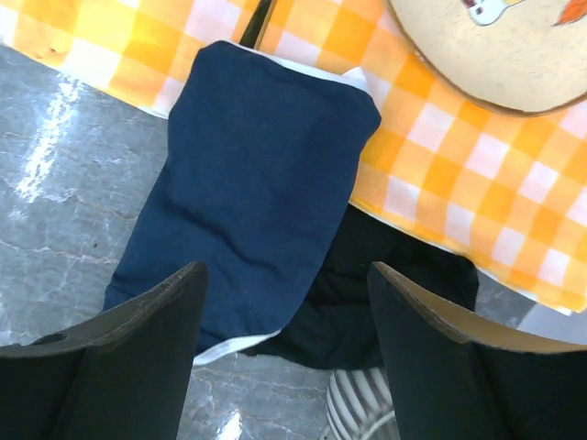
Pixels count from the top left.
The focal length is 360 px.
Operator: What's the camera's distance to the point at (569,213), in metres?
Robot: About 0.275 m.
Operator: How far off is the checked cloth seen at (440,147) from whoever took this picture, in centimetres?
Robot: Maybe 24.3 cm.
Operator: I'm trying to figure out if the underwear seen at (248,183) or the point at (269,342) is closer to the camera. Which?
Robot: That's the underwear seen at (248,183).
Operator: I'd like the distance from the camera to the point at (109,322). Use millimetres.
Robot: Estimated at 86 mm.
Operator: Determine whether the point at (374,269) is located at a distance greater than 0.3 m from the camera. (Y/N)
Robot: N
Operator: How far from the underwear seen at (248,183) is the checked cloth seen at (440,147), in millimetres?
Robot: Estimated: 136 mm.
